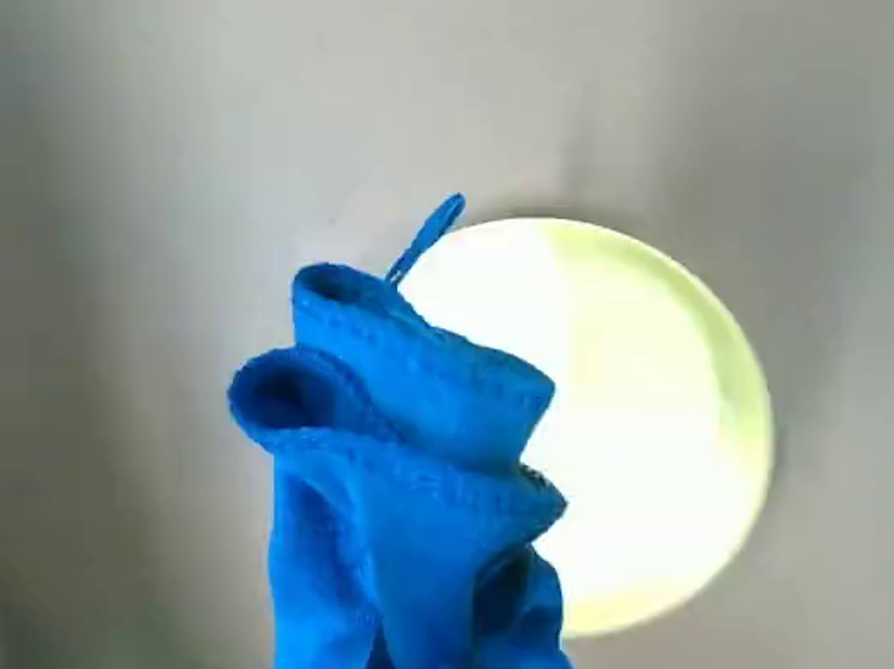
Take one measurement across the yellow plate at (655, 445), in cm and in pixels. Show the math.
Real size: about 16.7 cm
Edge pixels: (527, 218), (704, 586)
Size in pixels = sqrt((704 - 527)^2 + (586 - 218)^2) = 408 px
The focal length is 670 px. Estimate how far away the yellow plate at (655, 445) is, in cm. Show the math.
Depth = focal length * real size / size in pixels = 670 * 16.7 / 408 = 27.4 cm
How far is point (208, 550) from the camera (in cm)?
35.0
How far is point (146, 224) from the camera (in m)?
0.297
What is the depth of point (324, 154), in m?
0.270
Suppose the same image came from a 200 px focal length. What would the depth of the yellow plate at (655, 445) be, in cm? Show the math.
Depth = focal length * real size / size in pixels = 200 * 16.7 / 408 = 8.2 cm
